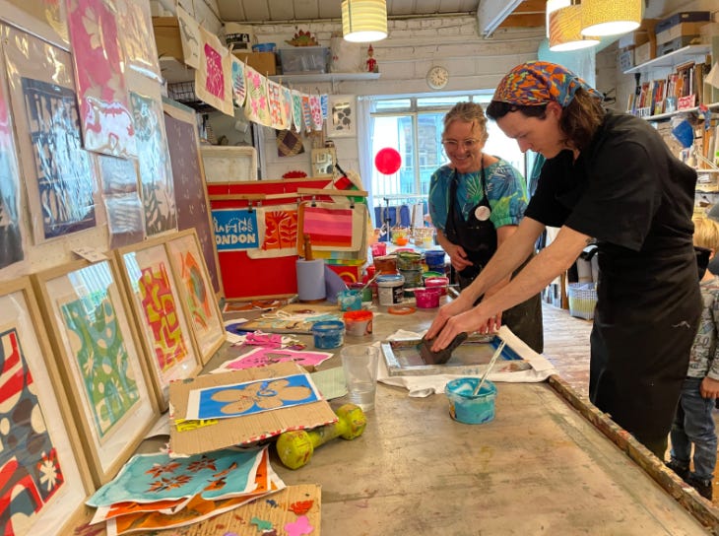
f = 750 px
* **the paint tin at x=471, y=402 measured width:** 0.1 m
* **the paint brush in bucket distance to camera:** 1.8 m
